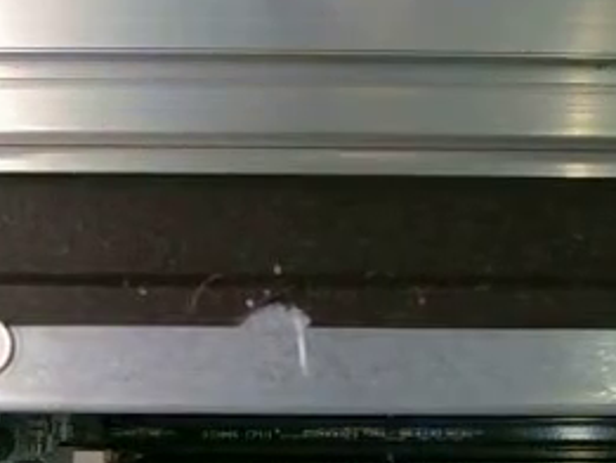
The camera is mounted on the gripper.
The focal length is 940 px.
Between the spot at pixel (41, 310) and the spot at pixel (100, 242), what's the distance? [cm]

0.7 cm

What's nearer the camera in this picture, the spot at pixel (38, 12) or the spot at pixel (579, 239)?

the spot at pixel (579, 239)

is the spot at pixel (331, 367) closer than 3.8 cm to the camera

no

